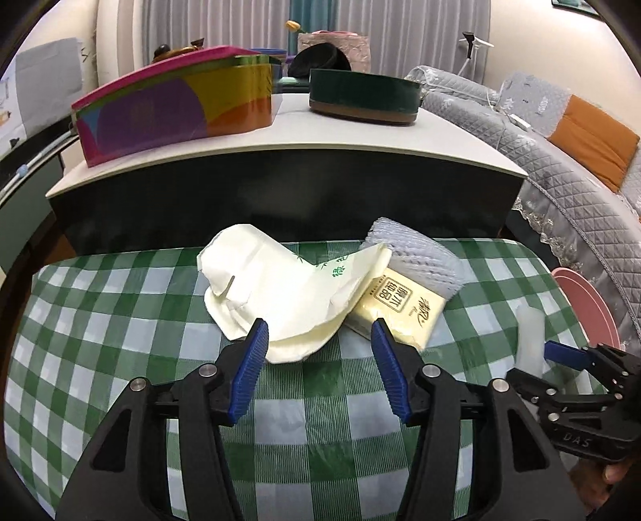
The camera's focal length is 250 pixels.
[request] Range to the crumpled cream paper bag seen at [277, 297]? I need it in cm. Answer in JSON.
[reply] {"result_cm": 17.3}
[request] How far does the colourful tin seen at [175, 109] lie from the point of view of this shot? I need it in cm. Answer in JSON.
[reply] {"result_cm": 16.2}
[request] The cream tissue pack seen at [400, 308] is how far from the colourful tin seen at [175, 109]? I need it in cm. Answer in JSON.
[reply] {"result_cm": 25.1}
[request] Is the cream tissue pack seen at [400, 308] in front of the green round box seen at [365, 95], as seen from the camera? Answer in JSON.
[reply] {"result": true}
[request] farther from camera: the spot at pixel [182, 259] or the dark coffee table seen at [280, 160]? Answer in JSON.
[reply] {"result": "spot at pixel [182, 259]"}
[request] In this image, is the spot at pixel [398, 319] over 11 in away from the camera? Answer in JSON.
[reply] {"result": false}
